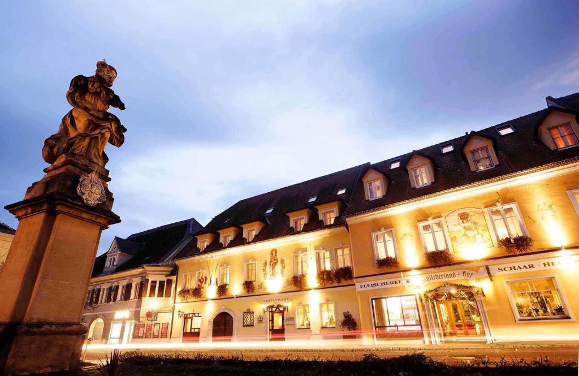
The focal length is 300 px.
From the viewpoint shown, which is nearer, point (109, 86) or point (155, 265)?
point (109, 86)

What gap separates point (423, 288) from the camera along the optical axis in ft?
53.9

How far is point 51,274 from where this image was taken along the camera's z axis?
5.03 metres

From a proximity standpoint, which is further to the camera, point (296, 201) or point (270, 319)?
point (296, 201)

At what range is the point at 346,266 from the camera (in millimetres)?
20656

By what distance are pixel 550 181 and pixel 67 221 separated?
63.0ft

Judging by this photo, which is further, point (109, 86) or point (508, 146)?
point (508, 146)

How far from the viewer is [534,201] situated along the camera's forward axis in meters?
14.9

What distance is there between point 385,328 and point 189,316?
17601mm

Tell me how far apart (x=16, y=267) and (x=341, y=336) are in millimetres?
18056

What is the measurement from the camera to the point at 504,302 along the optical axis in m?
14.3

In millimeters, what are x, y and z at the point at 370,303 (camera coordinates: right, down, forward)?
(4684, 6738, 17641)

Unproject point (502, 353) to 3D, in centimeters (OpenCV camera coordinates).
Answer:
(724, 562, 1029)

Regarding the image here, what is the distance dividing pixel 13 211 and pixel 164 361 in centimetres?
678

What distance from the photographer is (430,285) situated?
16312mm

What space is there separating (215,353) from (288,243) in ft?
32.8

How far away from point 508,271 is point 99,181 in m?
17.2

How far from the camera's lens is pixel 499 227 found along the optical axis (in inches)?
610

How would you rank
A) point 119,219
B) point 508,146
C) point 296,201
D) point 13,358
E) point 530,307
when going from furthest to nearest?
point 296,201 > point 508,146 > point 530,307 > point 119,219 > point 13,358

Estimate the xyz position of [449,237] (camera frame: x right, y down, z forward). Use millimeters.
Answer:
(8702, 2711, 16531)

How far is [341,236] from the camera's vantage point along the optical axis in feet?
71.4

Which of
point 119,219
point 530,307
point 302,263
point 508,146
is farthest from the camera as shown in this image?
point 302,263

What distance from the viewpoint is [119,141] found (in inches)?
267
